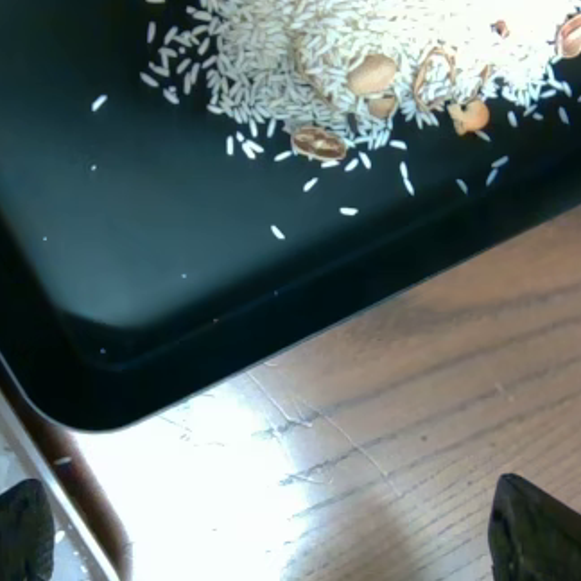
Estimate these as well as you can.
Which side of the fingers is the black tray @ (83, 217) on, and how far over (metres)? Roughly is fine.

left: 0.06 metres

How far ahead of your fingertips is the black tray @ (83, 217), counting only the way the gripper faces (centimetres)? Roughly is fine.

about 13 centimetres

